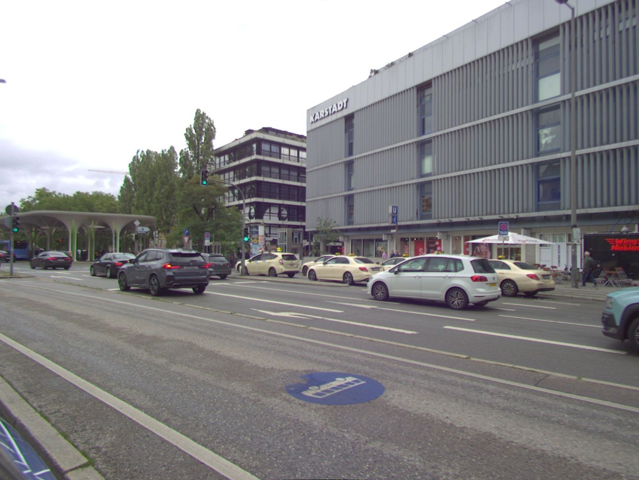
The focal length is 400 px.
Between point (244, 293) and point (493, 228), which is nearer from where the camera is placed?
point (244, 293)

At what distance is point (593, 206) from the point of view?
26295mm

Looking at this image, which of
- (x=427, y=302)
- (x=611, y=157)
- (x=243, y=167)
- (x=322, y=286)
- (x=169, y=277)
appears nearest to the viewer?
(x=427, y=302)

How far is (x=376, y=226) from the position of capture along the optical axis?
43095 millimetres

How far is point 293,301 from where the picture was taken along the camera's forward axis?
1337 cm

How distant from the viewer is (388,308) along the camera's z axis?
1171 centimetres

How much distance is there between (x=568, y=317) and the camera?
10.4 metres

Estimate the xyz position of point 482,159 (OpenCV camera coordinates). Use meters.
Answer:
(13.72, -6.65, 33.40)

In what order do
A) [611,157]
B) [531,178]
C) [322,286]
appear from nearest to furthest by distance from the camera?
[322,286] < [611,157] < [531,178]

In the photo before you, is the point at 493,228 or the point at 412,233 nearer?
the point at 493,228

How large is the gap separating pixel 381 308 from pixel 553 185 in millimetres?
23827

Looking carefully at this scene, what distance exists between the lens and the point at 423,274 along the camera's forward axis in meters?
12.1

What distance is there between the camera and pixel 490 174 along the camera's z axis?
1291 inches

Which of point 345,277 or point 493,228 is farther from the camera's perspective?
point 493,228

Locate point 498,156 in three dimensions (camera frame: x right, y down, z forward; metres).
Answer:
(14.54, -6.61, 32.13)

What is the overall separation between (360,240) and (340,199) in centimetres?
535

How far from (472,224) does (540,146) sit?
8.01 metres

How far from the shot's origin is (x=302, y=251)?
5054 centimetres

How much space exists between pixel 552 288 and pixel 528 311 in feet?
15.0

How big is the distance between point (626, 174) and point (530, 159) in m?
6.16

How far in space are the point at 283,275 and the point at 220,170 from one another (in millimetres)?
58319

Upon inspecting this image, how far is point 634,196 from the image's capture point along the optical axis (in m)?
24.5

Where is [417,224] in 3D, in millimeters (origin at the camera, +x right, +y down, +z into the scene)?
(9437, -1477, 38382)
